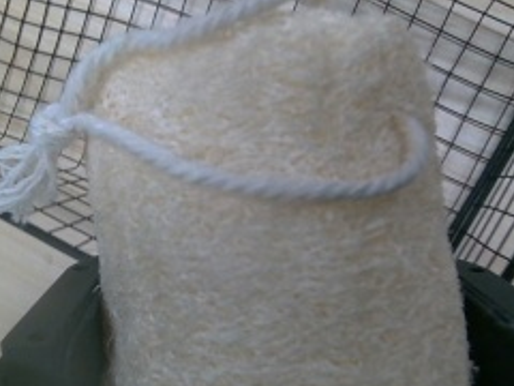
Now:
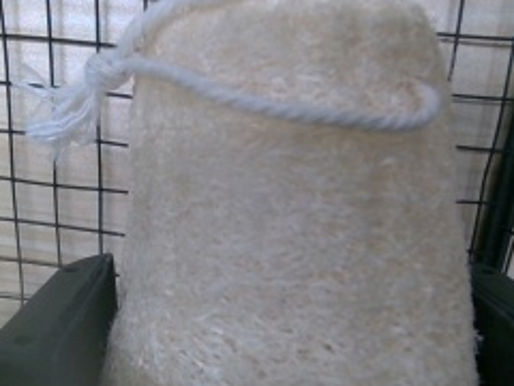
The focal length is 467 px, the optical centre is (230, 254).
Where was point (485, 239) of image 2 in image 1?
hidden
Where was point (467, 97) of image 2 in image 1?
[449, 178]
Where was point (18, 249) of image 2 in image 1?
hidden
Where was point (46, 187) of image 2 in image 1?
hidden
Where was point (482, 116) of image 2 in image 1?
[453, 191]
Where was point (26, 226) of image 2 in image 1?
hidden
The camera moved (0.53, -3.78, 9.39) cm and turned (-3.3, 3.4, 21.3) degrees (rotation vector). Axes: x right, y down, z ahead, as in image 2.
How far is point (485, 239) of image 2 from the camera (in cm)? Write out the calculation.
In image 1: hidden, so can't triangulate
Depth ≈ 12.5 cm
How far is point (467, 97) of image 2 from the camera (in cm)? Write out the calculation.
In image 1: (449, 178)
Lens distortion: small
Without the rotation = (449, 178) rotated by (3.3, -3.4, -21.3) degrees = (373, 84)
Shift in x = 373 - 467 = -94 px
Pixels from centre = 373 - 230 = 143 px
Depth = (focal length · move right - pixels from centre · move ahead) / shift = (467 · 0.53 - 143 · 9.39) / (-94) = (247.51 - 1342.77) / (-94) = -1095.26 / (-94) = 11.7 cm
